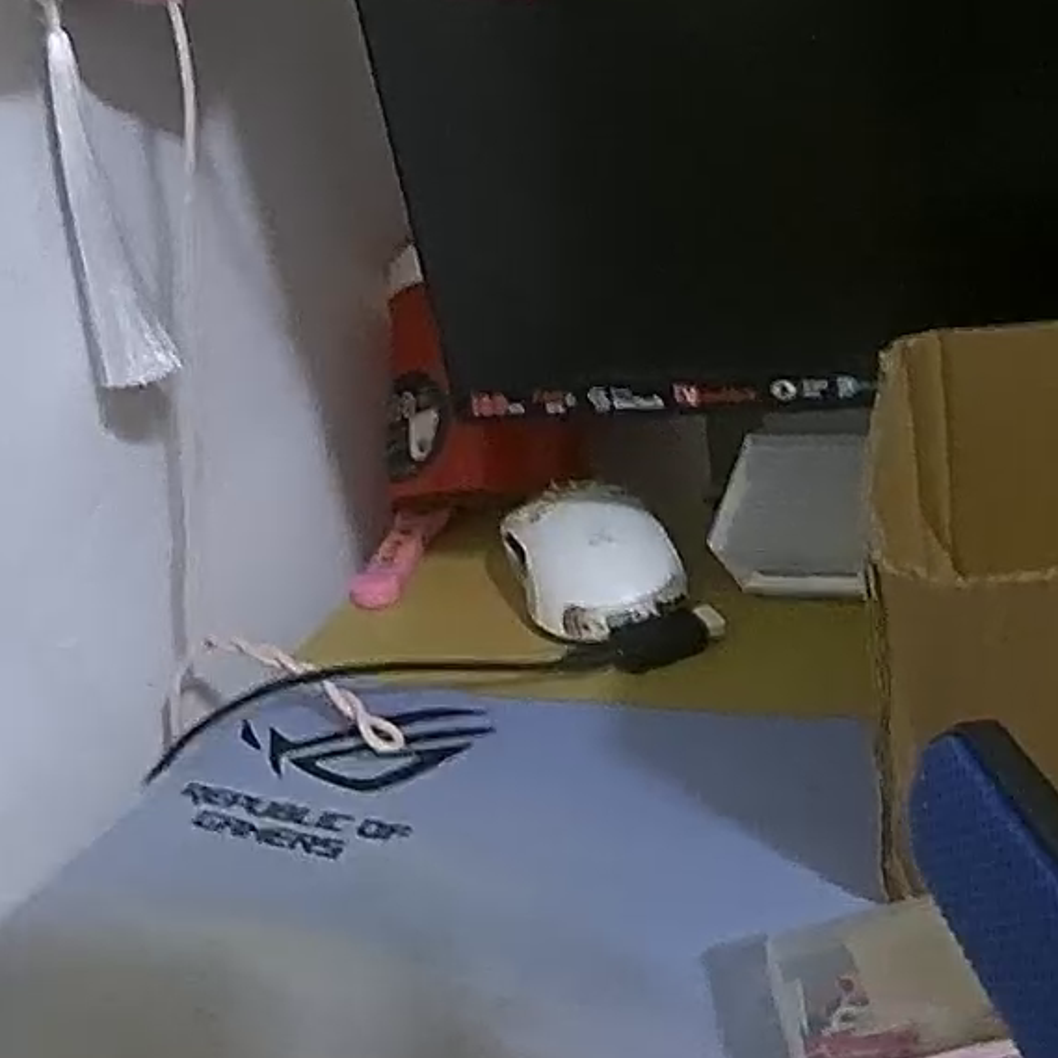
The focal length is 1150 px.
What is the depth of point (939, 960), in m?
0.214
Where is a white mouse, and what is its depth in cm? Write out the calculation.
Pixel: (594, 553)
Opposite edges: (524, 589), (663, 526)
Apparent size = sqrt((663 - 524)^2 + (589 - 526)^2) = 153 px
True size: about 6.1 cm
Depth = focal length * true size / apparent size = 1150 * 6.1 / 153 = 45.8 cm
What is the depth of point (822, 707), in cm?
36.3
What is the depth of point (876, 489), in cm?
27.1
